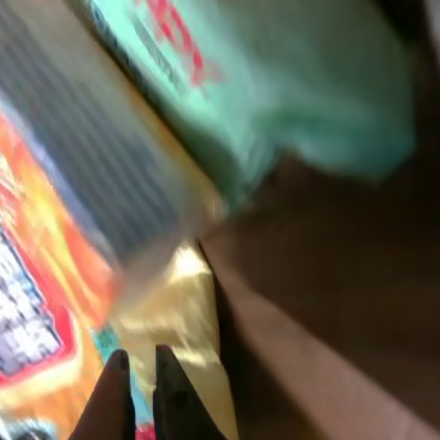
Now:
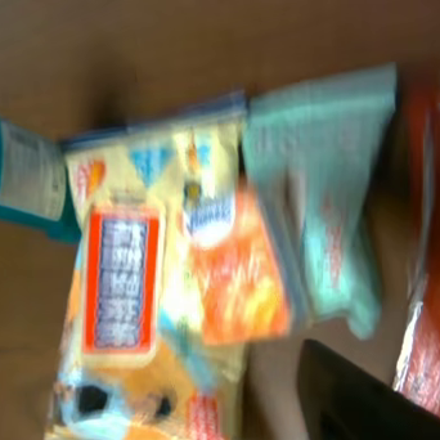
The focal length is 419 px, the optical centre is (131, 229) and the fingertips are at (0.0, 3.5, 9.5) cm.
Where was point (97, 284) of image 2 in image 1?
out of view
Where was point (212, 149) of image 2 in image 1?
out of view
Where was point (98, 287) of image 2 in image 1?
out of view
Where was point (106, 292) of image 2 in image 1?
out of view
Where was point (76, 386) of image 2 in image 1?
[10, 439]
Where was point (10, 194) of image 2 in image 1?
out of view
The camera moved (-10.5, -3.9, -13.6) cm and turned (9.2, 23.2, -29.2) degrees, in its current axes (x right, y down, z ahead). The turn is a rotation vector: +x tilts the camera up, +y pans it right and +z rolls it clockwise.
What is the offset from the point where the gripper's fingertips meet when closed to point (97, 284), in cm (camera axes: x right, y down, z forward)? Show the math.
Match in image 1: out of view, so can't triangulate
Depth: about 25.0 cm
Right of the camera = (x - centre x) * depth / focal length = (97 - 131) * 25.0 / 419 = -2.0 cm
Down from the camera = (y - centre y) * depth / focal length = (284 - 229) * 25.0 / 419 = 3.3 cm
Offset = (right, down, depth) - fingertips = (-2.0, 3.3, 25.0) - (0.0, 3.5, 9.5) = (-2.0, -0.2, 15.5) cm
Between the fingers? no
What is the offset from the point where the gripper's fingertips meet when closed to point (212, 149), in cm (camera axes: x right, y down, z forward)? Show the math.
Match in image 1: out of view, so can't triangulate
Depth: about 24.9 cm
Right of the camera = (x - centre x) * depth / focal length = (212 - 131) * 24.9 / 419 = 4.8 cm
Down from the camera = (y - centre y) * depth / focal length = (149 - 229) * 24.9 / 419 = -4.8 cm
Offset = (right, down, depth) - fingertips = (4.8, -4.8, 24.9) - (0.0, 3.5, 9.5) = (4.8, -8.3, 15.4) cm
Between the fingers? no
